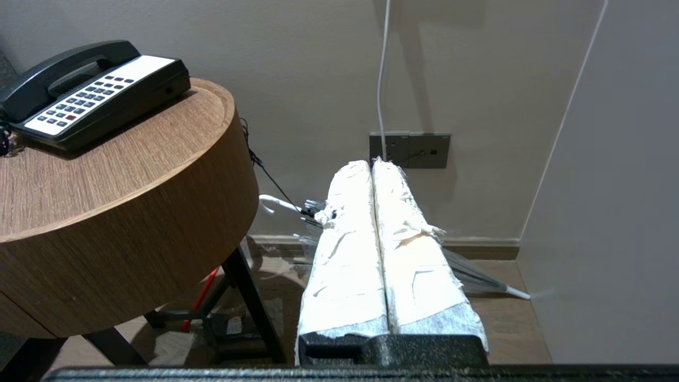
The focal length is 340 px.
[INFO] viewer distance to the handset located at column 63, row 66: 47.9 cm
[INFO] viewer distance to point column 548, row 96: 65.6 cm
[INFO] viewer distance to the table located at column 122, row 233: 34.8 cm
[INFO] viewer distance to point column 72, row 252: 32.9 cm
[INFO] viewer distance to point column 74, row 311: 37.5 cm
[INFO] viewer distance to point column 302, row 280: 101.4 cm
